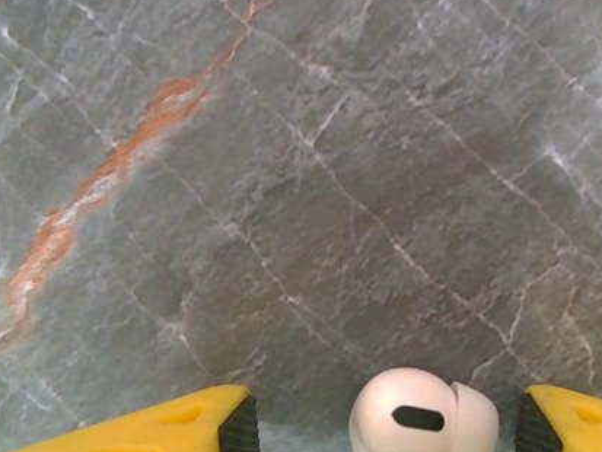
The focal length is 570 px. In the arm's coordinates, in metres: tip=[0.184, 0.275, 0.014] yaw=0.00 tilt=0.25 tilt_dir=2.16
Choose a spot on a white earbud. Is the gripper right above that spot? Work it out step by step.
White earbud: pixel (417, 425)
Going straight down, the gripper lands at: (388, 410)
Error right in the image ≈ 0.005 m
Error up in the image ≈ 0.006 m, after correcting for the viewing angle (in raw pixels, the point is below the landing spot)
Image right, in the arm's axes = (cos(yaw), sin(yaw)) = (cos(0.00), sin(0.00)) = (1.000, 0.000)
Image up, in the arm's axes = (-sin(yaw), cos(yaw)) = (0.000, 1.000)
Move = error right × image right + error up × image up = 0.005 × (1.000, 0.000) + 0.006 × (0.000, 1.000) = (0.005, 0.006) m
New position = tip + move = (0.184, 0.275) + (0.005, 0.006) = (0.189, 0.281) m
Distance to move = √(0.005² + 0.006²) = 0.008 m
Lined up (within 0.02 m)? 0.008 < 0.02, so yes
